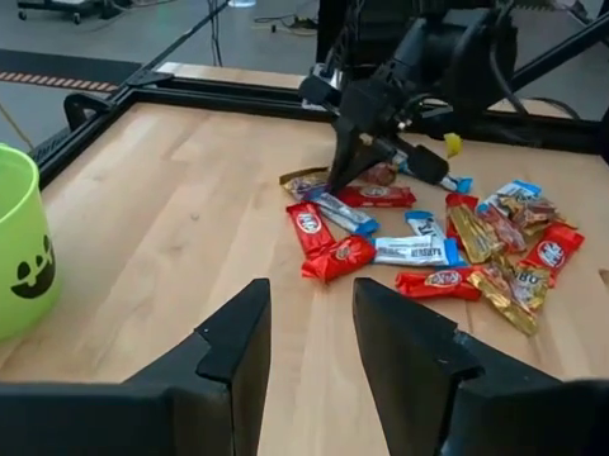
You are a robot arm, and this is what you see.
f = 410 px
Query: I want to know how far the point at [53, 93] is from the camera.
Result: 2550 millimeters
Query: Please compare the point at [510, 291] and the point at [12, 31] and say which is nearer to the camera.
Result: the point at [510, 291]
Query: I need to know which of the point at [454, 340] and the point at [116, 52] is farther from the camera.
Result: the point at [116, 52]
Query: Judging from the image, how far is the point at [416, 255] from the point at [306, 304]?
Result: 125 millimeters
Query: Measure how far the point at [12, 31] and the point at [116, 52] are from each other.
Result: 1170 millimeters
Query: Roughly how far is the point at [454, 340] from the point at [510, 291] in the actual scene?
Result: 358 millimeters
